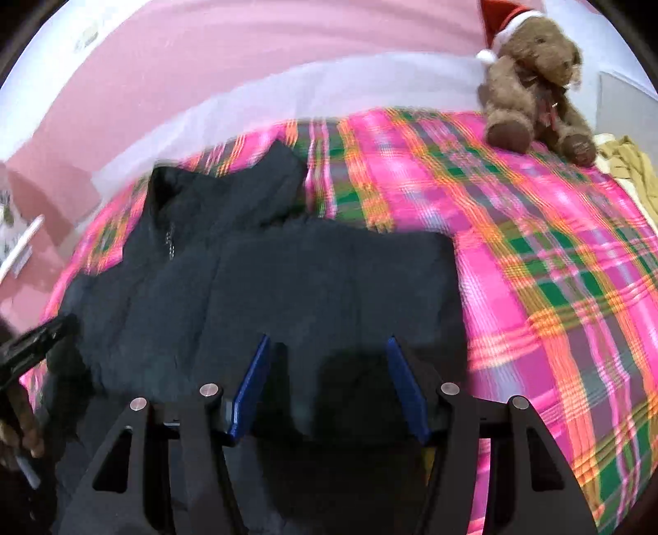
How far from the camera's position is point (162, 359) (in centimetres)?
13.9

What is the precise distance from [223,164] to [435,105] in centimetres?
58.4

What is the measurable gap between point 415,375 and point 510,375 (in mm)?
129

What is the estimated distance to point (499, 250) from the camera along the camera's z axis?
0.733ft

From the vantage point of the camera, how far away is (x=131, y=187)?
62.5 centimetres

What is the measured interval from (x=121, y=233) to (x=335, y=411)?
601mm

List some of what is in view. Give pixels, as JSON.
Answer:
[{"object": "red Santa hat", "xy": [499, 16]}]

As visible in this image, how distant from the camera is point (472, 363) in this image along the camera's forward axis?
0.158 m

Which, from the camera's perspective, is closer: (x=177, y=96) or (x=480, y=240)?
(x=480, y=240)

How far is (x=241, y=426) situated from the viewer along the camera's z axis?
0.213 feet

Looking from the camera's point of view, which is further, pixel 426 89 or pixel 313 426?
pixel 426 89

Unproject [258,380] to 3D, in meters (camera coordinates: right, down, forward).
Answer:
(-0.026, 0.040, 0.090)

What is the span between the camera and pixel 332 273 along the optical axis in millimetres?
158

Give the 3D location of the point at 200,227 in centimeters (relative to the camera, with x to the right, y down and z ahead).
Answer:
(-14.1, -5.4, 25.6)

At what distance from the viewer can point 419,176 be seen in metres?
0.350

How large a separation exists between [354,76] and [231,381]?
27.63 inches

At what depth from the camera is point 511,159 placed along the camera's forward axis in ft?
1.159

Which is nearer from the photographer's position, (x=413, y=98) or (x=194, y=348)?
(x=194, y=348)
